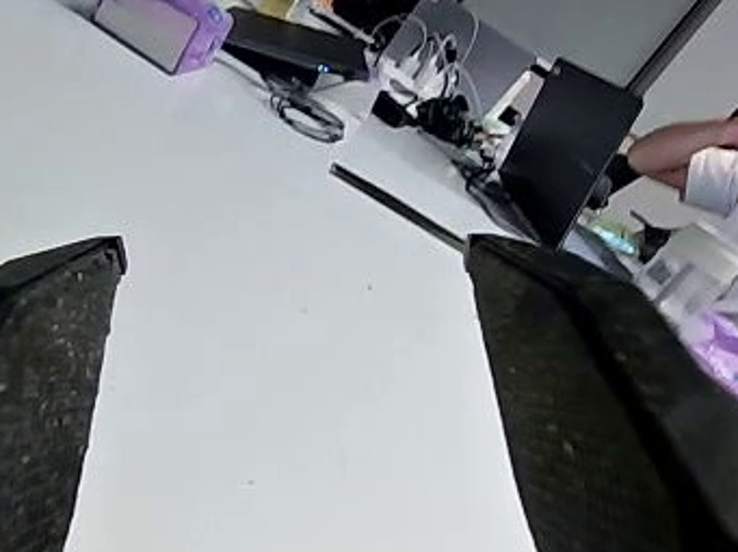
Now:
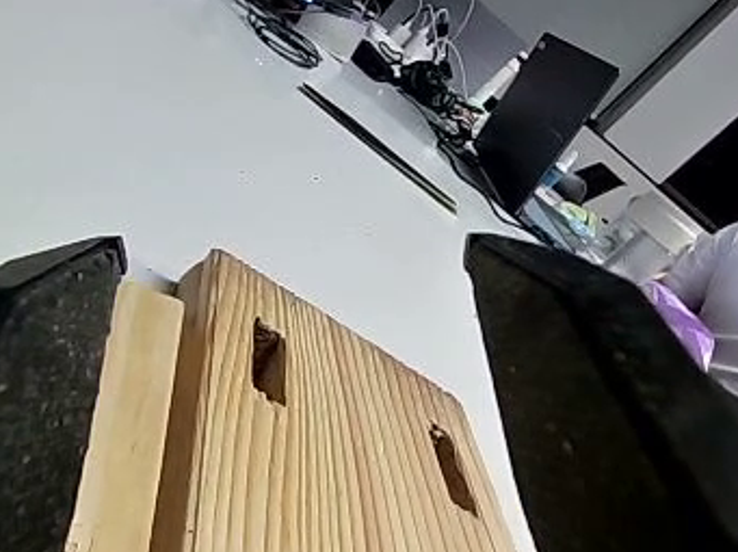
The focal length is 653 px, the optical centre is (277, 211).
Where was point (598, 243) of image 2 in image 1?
[646, 278]
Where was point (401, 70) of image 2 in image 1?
[417, 109]
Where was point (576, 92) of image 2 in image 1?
[598, 123]
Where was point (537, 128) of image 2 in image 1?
[565, 161]
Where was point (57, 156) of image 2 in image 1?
[147, 373]
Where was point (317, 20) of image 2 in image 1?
[332, 81]
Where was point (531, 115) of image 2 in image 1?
[556, 146]
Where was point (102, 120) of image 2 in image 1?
[175, 303]
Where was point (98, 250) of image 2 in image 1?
on the gripper
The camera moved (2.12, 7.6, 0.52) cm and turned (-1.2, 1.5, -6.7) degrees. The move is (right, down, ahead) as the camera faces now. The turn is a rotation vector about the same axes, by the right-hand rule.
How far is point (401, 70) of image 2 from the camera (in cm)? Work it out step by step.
In image 1: (417, 109)
Lens distortion: small
With the camera's turn undone = (417, 109) rotated by (1.2, -1.5, 6.7) degrees = (411, 112)
Disparity in y = 112 - 70 = 42 px
Pixels from centre = 112 - 211 = -99 px
Depth = (focal length · move down - pixels from centre · move ahead) / disparity = (653 · 7.6 - (-99) · 0.52) / 42 = (4962.8 - (-51.48)) / 42 = 5014.28 / 42 = 119.4 cm
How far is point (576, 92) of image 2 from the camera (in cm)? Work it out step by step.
In image 1: (598, 123)
Lens distortion: small
With the camera's turn undone = (598, 123) rotated by (1.2, -1.5, 6.7) degrees = (587, 147)
Disparity in y = 147 - 92 = 55 px
Pixels from centre = 147 - 211 = -64 px
Depth = (focal length · move down - pixels from centre · move ahead) / disparity = (653 · 7.6 - (-64) · 0.52) / 55 = (4962.8 - (-33.28)) / 55 = 4996.08 / 55 = 90.8 cm
